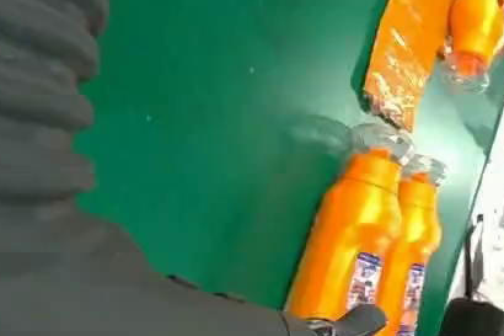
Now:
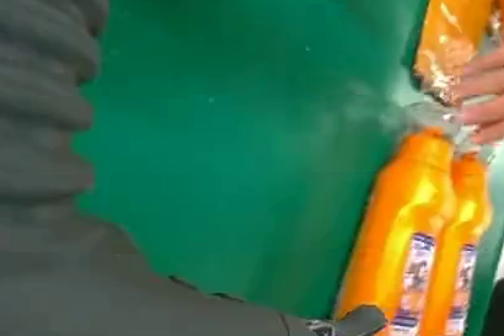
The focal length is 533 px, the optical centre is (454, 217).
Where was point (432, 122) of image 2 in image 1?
[380, 143]
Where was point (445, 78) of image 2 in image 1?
[396, 100]
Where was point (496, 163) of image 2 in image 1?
[446, 183]
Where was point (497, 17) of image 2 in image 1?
[448, 43]
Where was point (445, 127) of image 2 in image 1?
[393, 148]
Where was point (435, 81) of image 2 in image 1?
[385, 103]
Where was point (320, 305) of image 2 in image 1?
hidden
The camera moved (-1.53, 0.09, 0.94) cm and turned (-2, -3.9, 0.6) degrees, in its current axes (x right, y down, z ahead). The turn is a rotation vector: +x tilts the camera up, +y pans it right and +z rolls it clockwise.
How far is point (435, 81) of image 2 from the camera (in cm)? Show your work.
Same point in image 1: (385, 103)
Lens distortion: small
Without the rotation = (385, 103) rotated by (2, 3.9, -0.6) degrees = (420, 85)
Shift in x = 420 - 435 = -15 px
Pixels from centre = 420 - 454 = -34 px
Depth = (focal length × move right - pixels from centre × move ahead) / shift = (533 × (-1.53) - (-34) × 0.94) / (-15) = (-815.49 - (-31.96)) / (-15) = -783.53 / (-15) = 52.2 cm
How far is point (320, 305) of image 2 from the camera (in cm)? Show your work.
Same point in image 1: hidden, so can't triangulate
Depth by eye ≈ 45.6 cm
